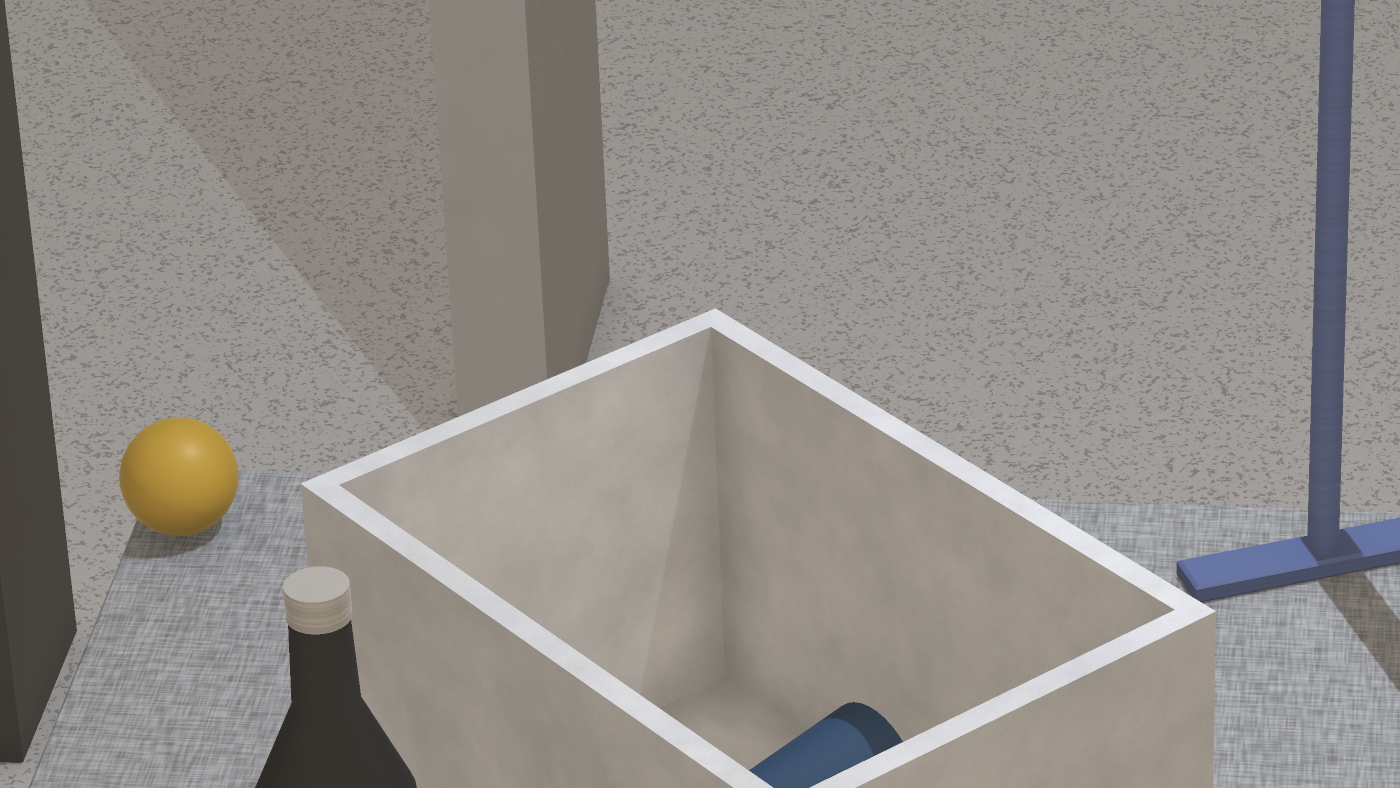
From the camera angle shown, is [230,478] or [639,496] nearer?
[639,496]

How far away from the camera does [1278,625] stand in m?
2.897

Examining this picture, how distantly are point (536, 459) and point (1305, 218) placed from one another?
2.085 meters

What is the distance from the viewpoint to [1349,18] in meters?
2.767

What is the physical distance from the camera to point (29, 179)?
484.6 centimetres

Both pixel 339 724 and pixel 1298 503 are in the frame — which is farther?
pixel 1298 503

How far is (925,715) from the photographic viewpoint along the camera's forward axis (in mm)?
2720

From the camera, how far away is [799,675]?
280.6cm

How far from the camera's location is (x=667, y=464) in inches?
109.29

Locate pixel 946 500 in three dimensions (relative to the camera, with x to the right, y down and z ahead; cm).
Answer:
(12.1, 5.2, 263.7)

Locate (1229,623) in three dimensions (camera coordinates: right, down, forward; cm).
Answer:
(28.7, 12.4, 290.0)

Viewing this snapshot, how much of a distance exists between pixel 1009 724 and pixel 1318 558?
0.524 metres

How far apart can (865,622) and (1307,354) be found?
181.9 centimetres

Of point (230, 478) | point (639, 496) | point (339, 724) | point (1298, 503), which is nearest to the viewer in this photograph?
point (339, 724)

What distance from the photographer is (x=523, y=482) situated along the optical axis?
271.6 cm

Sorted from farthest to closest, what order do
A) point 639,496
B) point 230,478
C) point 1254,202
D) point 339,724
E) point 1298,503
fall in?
point 1254,202
point 1298,503
point 230,478
point 639,496
point 339,724

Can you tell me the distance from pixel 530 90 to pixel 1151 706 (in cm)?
175.2

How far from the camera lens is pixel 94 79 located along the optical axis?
5011 millimetres

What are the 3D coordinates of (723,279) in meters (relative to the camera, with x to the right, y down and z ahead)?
(0.020, -0.099, 4.643)

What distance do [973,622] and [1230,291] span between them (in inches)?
77.74

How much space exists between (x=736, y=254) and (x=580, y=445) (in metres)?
1.957

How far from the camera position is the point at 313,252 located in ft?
15.456

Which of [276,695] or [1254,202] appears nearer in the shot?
[276,695]
